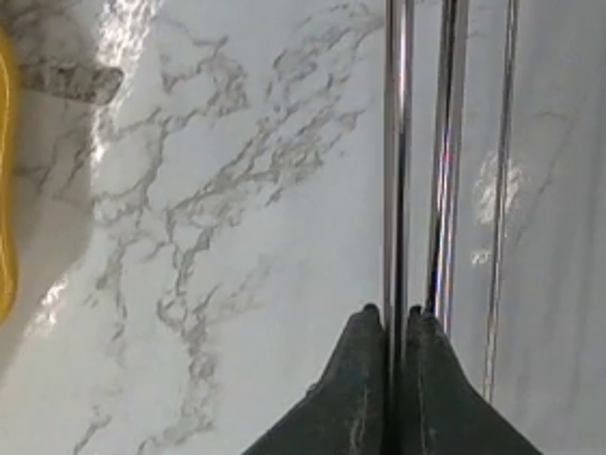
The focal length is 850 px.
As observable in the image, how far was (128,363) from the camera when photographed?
0.222m

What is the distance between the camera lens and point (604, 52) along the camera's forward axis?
187 mm

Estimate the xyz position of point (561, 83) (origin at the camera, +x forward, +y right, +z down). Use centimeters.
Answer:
(19.0, 6.0, -3.4)

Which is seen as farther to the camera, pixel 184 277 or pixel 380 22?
pixel 184 277

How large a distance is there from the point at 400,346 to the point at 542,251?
0.089 m

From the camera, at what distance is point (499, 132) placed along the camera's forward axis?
19.5 centimetres

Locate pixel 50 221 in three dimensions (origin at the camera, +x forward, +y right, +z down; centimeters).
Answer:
(21.2, -6.0, -0.2)

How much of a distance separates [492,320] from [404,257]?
0.028 m

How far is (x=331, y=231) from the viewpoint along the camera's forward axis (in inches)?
8.12

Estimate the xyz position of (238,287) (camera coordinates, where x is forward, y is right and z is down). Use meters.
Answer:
(0.213, -0.015, 0.015)

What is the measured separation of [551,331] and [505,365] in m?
0.015

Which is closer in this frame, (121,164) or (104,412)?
(121,164)

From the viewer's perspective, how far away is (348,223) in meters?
0.205

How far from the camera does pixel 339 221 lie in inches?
8.09

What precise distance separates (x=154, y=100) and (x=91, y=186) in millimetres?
26

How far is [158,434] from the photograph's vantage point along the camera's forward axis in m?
0.227

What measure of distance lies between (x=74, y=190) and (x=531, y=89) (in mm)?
111

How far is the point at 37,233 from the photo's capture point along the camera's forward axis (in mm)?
214

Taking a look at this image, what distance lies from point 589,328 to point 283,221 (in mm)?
82

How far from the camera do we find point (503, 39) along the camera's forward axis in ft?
0.620

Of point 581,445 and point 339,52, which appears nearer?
point 339,52
